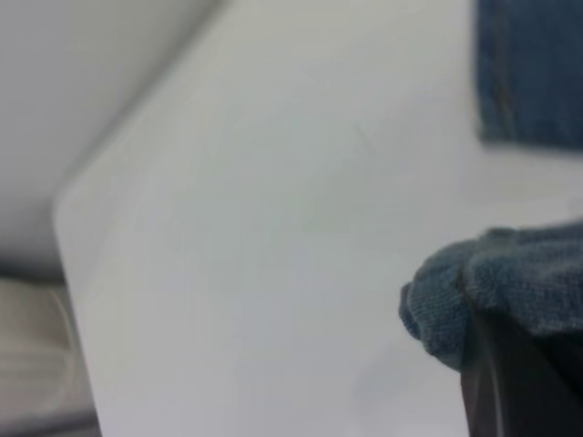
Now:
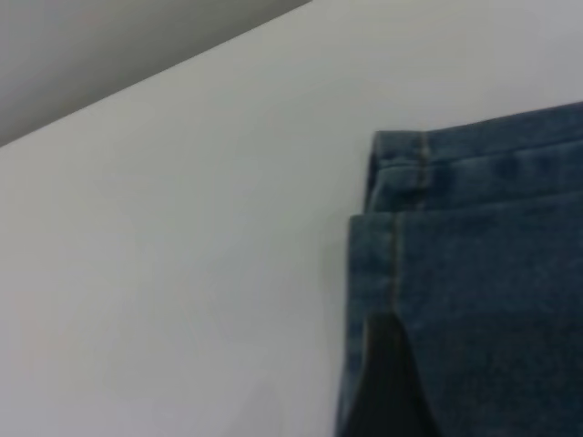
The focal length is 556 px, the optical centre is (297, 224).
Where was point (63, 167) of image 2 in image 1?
[309, 34]
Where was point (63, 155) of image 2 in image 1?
[306, 27]
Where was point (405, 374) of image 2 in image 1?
on the gripper
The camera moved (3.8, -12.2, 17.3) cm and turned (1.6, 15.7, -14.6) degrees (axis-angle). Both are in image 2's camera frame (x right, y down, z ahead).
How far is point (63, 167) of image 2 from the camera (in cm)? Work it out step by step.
Same point in image 1: (309, 34)
Lens distortion: small
Corrected for the turn = (309, 34) rotated by (-1.6, -15.7, 14.6) degrees = (203, 37)
Disparity in x = 203 − 63 = 140 px
Pixels from centre = 203 − 297 = -94 px
Depth = (focal length × move right − pixels from centre × move ahead) / disparity = (556 × 3.8 − (-94) × 17.3) / 140 = (2112.8 − (-1626.2)) / 140 = 3739 / 140 = 26.7 cm
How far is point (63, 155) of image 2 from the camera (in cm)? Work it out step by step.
Same point in image 1: (306, 27)
Lens distortion: small
Corrected for the turn = (306, 27) rotated by (-1.6, -15.7, 14.6) degrees = (202, 29)
Disparity in x = 202 − 63 = 139 px
Pixels from centre = 202 − 297 = -95 px
Depth = (focal length × move right − pixels from centre × move ahead) / disparity = (556 × 3.8 − (-95) × 17.3) / 139 = (2112.8 − (-1643.5)) / 139 = 3756.3 / 139 = 27.0 cm
